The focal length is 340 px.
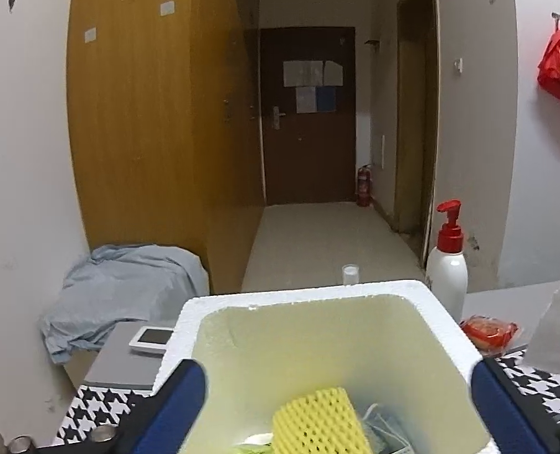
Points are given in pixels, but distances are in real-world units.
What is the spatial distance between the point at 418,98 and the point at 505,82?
1.398 metres

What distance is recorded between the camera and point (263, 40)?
132.89 inches

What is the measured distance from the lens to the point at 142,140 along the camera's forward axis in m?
1.260

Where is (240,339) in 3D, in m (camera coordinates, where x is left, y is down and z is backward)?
(0.030, 0.080, -0.236)

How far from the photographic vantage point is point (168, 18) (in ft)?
3.612

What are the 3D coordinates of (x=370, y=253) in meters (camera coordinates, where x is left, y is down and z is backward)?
(-0.677, 0.196, -2.481)

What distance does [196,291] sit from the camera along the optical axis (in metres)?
1.299

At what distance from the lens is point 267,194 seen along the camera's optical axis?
3919mm

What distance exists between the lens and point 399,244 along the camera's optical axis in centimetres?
261.6

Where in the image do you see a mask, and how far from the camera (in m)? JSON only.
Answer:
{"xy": [397, 448], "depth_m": 0.199}

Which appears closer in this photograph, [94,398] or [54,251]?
[94,398]

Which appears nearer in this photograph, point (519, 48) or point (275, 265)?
point (519, 48)

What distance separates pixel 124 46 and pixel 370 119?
2.978m

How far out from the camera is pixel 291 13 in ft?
10.690

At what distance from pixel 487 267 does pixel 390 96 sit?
6.384ft

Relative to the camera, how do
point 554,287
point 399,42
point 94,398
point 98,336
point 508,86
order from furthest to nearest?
point 399,42 → point 508,86 → point 98,336 → point 554,287 → point 94,398

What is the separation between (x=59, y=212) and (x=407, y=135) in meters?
2.455

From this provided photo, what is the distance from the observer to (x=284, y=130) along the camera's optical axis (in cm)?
368.6
